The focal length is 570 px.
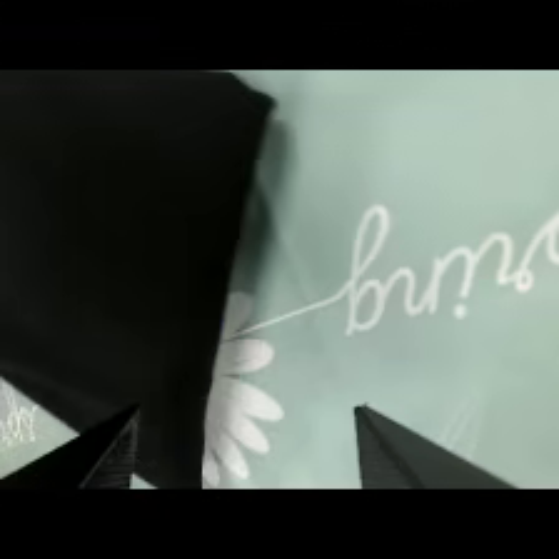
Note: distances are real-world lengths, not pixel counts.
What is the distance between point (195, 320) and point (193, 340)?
0.01 metres

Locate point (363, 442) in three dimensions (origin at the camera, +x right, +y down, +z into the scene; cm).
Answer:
(3.9, 4.3, 18.6)

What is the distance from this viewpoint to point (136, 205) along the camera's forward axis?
239mm

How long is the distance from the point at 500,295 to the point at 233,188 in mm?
102

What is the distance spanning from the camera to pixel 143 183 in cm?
23.3

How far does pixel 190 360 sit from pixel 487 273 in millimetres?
133

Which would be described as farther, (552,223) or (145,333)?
(145,333)

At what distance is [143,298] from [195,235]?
0.138 ft

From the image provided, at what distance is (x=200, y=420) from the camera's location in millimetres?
276

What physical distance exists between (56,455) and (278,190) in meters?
0.12

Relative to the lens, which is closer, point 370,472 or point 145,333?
point 370,472

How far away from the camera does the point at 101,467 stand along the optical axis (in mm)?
155

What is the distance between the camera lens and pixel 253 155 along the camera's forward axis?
0.21 meters

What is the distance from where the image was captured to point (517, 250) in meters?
0.17

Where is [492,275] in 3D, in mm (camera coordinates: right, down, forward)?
(76, -11, 175)

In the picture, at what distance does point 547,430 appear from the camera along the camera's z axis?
0.18 m

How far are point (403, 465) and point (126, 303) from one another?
15.0 cm

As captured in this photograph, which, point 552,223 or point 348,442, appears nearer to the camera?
point 552,223

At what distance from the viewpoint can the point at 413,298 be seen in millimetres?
192

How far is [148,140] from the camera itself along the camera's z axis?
0.741 ft

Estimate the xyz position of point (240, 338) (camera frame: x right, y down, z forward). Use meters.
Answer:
(-0.001, 0.012, 0.242)
